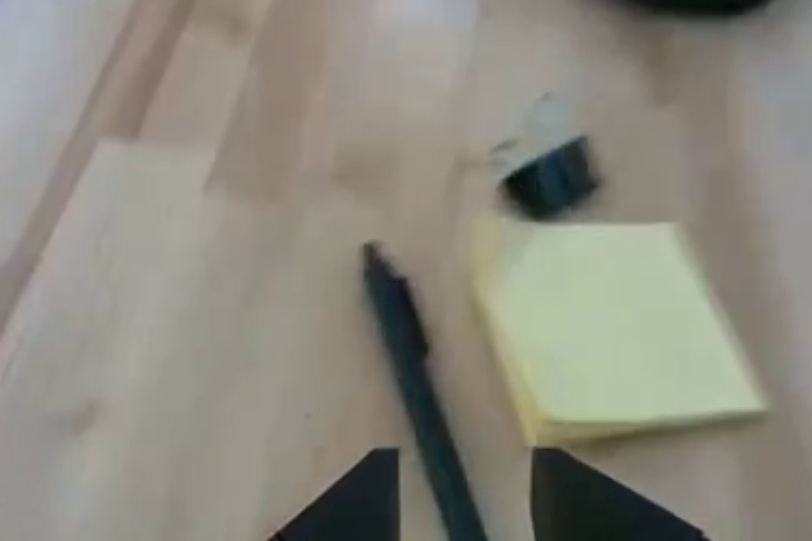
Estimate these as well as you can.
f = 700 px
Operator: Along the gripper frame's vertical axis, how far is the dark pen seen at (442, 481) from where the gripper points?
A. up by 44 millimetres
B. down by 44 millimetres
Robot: B.
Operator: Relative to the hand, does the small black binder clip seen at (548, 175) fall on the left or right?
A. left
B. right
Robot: B.
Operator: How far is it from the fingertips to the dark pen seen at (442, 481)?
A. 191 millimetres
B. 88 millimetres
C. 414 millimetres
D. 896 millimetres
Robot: B.
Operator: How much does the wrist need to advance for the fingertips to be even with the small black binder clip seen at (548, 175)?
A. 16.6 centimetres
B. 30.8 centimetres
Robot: A.
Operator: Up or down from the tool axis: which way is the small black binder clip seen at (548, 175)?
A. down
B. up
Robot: B.
